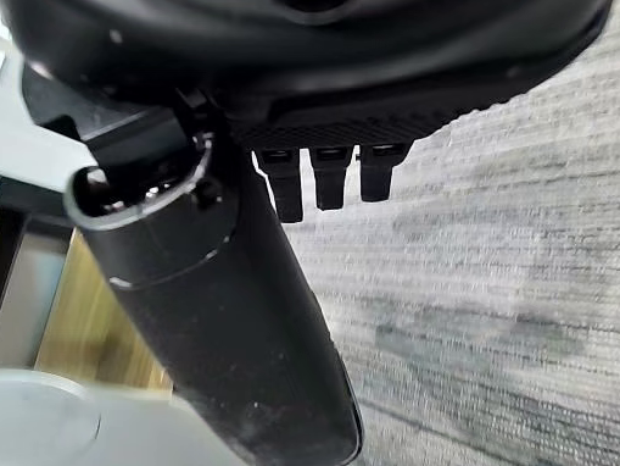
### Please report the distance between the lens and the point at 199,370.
6.8 centimetres.

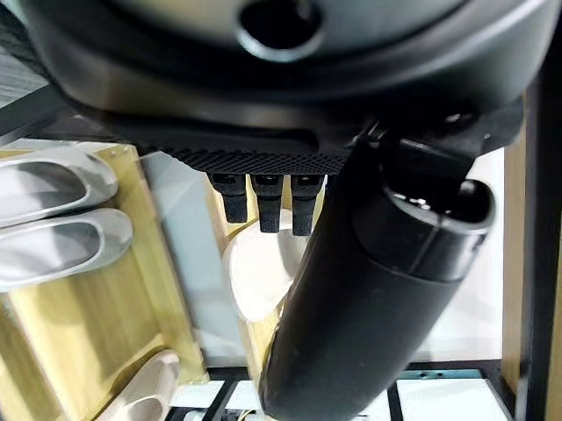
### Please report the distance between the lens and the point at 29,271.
37.2 centimetres.

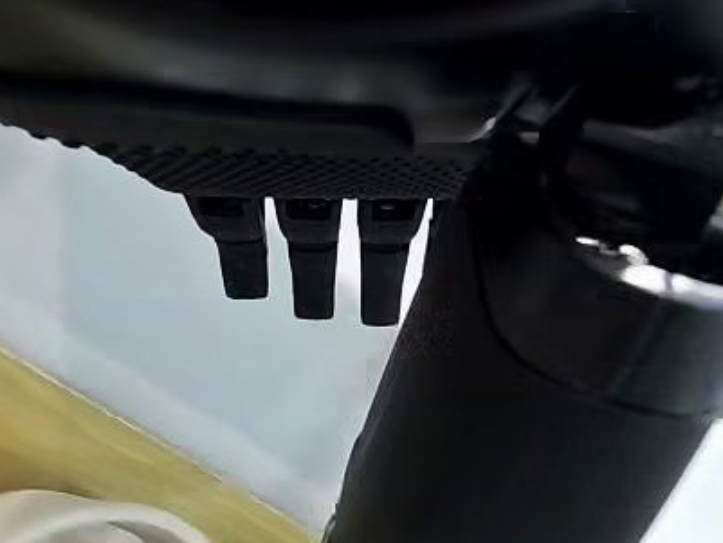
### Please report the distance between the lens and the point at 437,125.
6.1 centimetres.

